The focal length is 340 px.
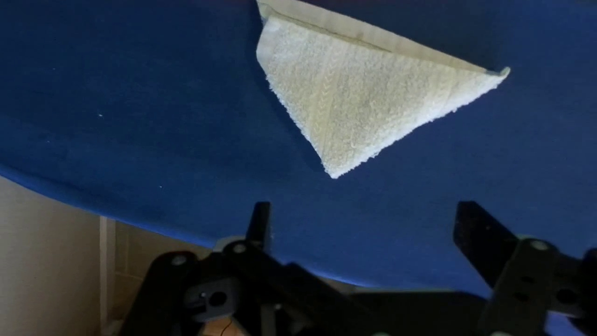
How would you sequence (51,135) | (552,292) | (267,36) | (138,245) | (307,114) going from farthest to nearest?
(138,245), (51,135), (307,114), (267,36), (552,292)

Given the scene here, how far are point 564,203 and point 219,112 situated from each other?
0.353 meters

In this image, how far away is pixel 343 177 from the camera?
0.343 metres

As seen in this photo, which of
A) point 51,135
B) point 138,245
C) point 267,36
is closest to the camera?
point 267,36

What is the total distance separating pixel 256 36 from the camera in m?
0.297

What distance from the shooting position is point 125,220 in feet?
1.218

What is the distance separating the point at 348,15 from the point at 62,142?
0.301 metres

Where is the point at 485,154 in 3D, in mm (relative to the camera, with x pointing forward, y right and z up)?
(331, 178, 15)

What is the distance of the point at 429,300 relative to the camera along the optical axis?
0.305ft

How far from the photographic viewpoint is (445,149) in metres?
0.329

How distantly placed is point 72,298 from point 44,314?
12.6 cm

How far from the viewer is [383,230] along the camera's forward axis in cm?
36.4

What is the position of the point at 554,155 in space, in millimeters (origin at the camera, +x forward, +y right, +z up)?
(328, 243, 14)

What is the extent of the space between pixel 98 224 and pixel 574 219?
4.908 feet

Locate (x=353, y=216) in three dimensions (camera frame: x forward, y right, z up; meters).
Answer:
(0.358, 0.055, -0.048)

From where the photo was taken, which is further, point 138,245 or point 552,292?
point 138,245

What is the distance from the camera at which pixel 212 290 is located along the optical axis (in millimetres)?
112

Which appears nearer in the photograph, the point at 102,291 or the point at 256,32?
the point at 256,32

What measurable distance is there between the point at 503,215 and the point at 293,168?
222mm

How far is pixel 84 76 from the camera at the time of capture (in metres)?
0.316

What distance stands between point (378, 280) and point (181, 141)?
262mm

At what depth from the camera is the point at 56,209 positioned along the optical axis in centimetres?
113.0

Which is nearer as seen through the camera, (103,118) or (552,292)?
(552,292)
